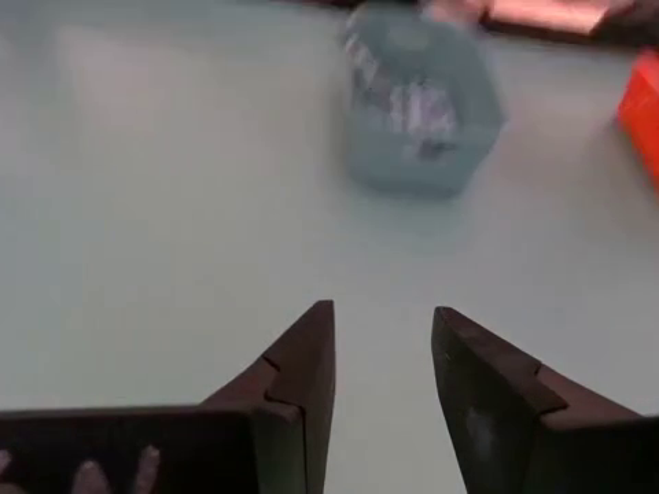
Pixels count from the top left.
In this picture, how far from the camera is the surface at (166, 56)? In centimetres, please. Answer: 37.0 centimetres
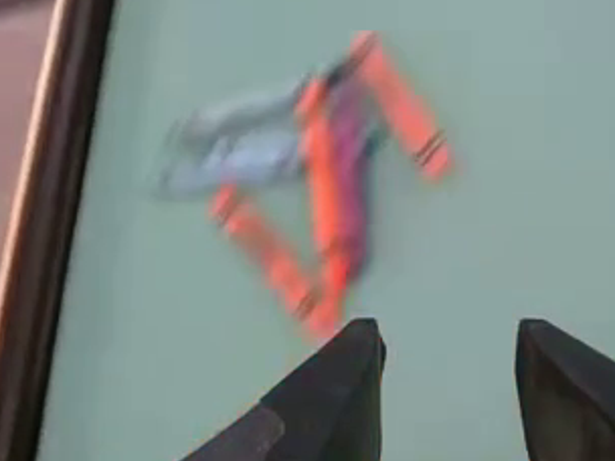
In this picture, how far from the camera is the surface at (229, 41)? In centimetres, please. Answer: 34.1 centimetres
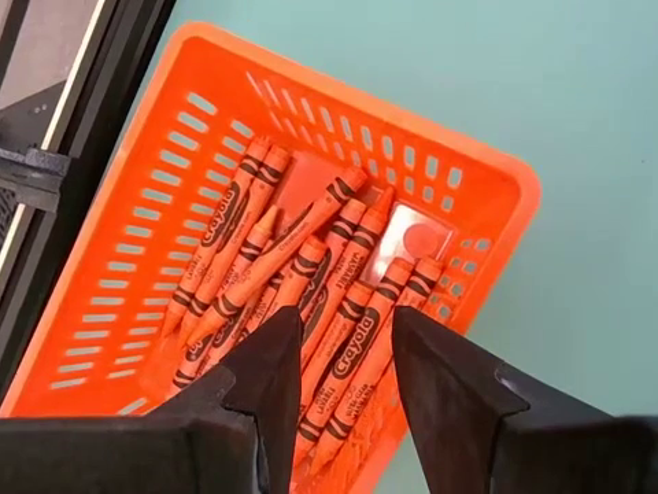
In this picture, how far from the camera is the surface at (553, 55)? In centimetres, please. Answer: 15.6 centimetres
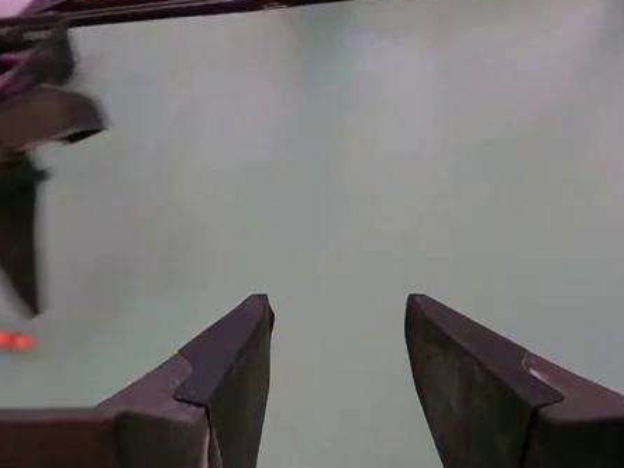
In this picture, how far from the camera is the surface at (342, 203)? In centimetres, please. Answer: 32.5 centimetres
